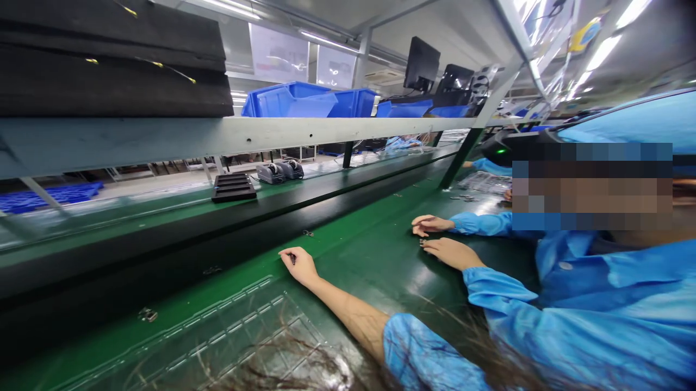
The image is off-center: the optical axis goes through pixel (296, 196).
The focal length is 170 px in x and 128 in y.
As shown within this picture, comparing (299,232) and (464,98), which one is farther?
(464,98)

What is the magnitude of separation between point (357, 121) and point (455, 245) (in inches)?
19.82

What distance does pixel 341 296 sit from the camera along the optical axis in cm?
34.3

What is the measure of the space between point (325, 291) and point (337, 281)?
65mm

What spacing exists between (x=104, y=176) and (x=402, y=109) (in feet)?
17.694

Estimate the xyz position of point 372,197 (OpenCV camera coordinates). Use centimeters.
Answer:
(41.1, 0.6, 93.0)

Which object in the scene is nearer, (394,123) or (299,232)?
(394,123)

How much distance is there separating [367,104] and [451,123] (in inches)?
13.44

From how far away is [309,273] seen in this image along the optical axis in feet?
1.301

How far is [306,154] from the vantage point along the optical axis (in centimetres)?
417.5

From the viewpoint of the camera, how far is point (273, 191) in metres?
1.072

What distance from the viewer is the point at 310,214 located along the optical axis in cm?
77.4

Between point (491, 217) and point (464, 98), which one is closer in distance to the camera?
point (491, 217)

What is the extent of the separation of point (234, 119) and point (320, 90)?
23.72 inches

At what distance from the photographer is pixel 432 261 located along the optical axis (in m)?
0.474

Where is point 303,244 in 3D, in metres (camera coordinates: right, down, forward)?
(0.025, 0.207, 0.559)

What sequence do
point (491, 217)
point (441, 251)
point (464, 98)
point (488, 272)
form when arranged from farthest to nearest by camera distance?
point (464, 98), point (491, 217), point (441, 251), point (488, 272)

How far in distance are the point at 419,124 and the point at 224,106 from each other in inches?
20.11

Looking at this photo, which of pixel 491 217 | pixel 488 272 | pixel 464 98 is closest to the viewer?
pixel 488 272

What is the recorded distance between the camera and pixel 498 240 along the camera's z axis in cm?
56.2

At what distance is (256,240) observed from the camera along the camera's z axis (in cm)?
58.6

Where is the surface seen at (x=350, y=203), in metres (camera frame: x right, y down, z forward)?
(0.275, 0.044, 0.878)

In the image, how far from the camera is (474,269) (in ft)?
1.274
